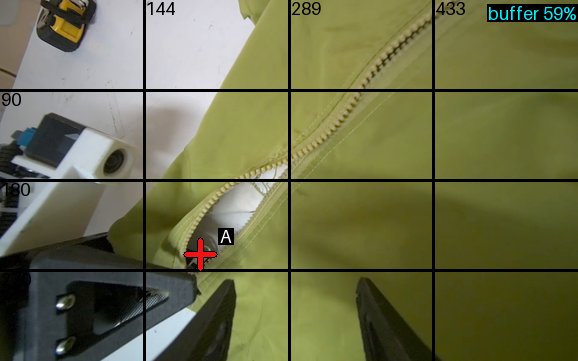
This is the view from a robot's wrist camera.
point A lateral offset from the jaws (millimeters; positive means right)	-80
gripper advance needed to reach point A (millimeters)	65
